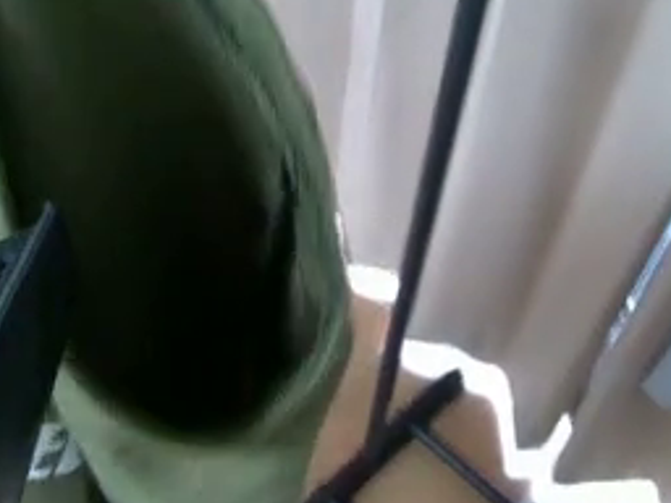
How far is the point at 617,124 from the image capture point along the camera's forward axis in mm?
757

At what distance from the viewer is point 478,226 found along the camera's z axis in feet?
3.274

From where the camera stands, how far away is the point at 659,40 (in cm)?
67.4

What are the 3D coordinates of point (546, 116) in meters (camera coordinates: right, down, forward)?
(0.199, -0.127, 0.816)

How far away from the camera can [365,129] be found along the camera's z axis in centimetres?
101.7

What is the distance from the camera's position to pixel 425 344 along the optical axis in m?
1.231

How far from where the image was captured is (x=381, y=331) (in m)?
1.242

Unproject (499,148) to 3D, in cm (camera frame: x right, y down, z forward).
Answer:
(17.0, -10.7, 89.7)

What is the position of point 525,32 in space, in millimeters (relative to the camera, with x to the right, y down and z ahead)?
(173, -200, 793)

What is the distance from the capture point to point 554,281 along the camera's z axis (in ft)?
3.164

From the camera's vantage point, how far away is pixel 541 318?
102.3 cm

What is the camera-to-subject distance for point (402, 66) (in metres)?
0.935
